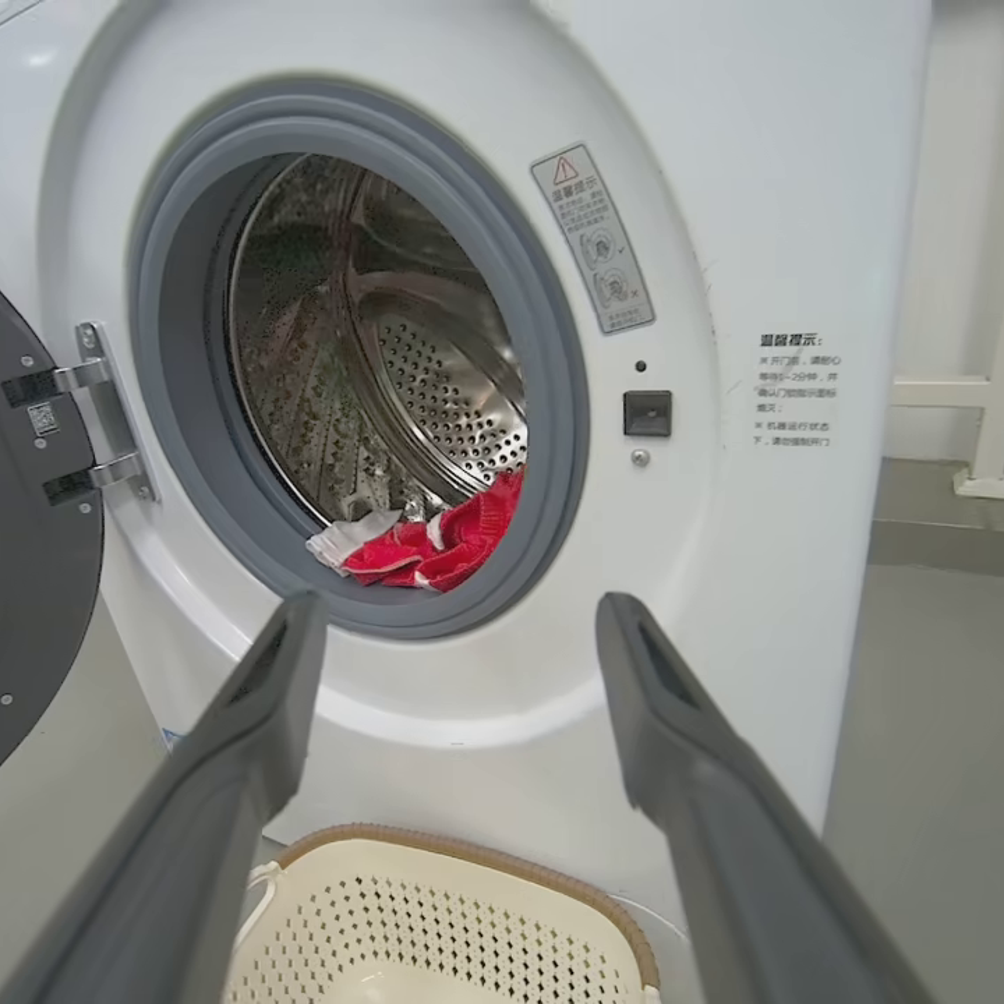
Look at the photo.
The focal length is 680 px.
[request] Of the two, the cream basket and the grey rubber gasket seen at (276,120), which one is farther back?
[reply] The cream basket
[request] longest dimension the printed notice seen at (796,364)
A rough figure will do.
[reply] 47mm
[request] How far off is the white railing seen at (1001,392) from the grey rubber gasket seen at (276,120)? A rough figure will do.
[reply] 1032mm
[request] Please estimate how far the printed notice seen at (796,364) lies from the cream basket seen at (413,918). A rough figure will do.
[reply] 495mm
